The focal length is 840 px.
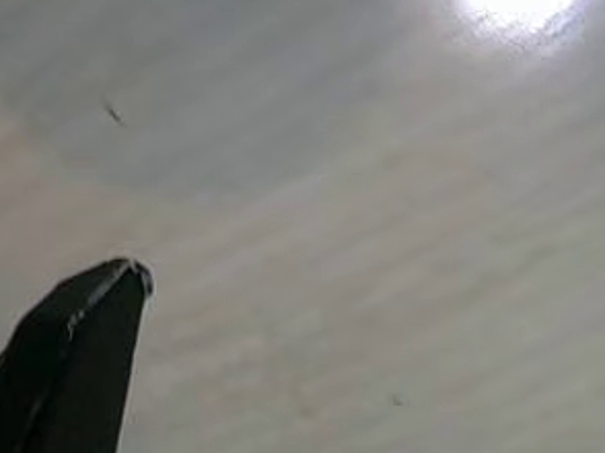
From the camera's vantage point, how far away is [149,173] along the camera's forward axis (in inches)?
25.46

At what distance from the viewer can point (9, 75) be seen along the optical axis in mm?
613

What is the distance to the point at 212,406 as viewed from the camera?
30.05 inches

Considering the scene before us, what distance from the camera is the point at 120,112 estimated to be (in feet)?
2.038

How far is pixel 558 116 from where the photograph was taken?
59.8 cm

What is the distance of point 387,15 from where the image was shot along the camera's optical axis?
57.2 centimetres

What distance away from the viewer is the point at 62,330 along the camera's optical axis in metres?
0.087

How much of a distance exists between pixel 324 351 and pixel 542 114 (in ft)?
0.886

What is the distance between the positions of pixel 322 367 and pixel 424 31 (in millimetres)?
305

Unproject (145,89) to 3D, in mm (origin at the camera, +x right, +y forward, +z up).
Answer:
(-115, 611, 100)

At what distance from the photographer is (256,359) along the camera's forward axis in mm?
731

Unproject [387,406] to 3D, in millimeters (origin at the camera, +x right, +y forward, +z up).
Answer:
(75, 747, -155)

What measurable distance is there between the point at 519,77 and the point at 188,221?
0.904 ft

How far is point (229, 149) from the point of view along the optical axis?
63.0 centimetres

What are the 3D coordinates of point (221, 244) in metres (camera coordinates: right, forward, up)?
(-0.064, 0.674, -0.013)

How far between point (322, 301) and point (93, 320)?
1.980 ft

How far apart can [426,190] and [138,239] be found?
23.1 cm

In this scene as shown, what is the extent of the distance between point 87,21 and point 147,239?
182mm
